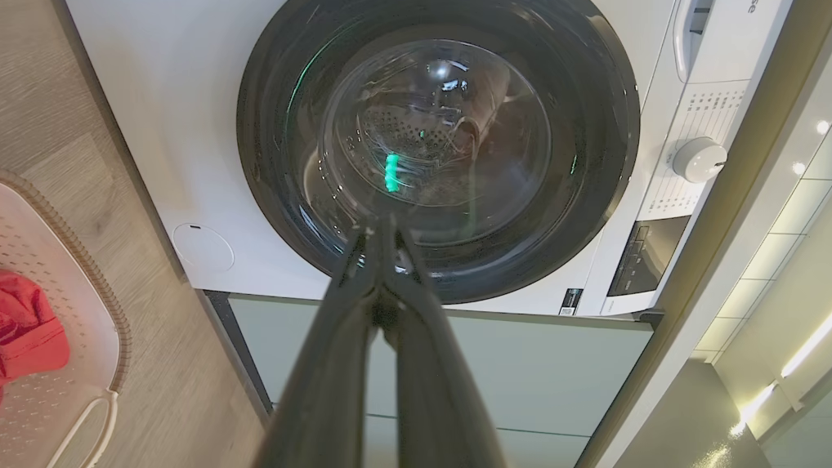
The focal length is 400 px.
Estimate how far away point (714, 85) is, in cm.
42.2
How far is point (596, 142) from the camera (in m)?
0.467
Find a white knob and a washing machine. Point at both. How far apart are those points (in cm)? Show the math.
White knob: pixel (698, 163), depth ≈ 46.0 cm
Washing machine: pixel (466, 63), depth ≈ 46.3 cm
Offset in the image plane ≈ 29.7 cm
Depth offset = 46.3 - 46.0 = 0.3 cm
Distance = sqrt(offset in the image plane^2 + depth offset^2) = sqrt(29.7^2 + 0.3^2) = 29.7 cm
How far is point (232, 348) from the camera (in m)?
0.981
